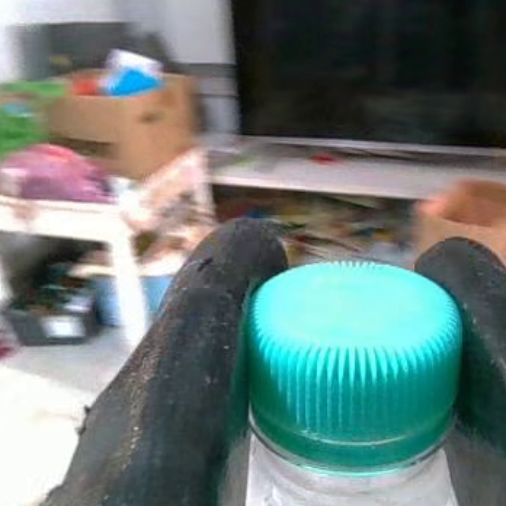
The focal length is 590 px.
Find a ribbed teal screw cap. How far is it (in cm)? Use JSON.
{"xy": [352, 342], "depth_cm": 6.9}
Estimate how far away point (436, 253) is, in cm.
9.7
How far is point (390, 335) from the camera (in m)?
0.07
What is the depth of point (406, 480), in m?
0.07
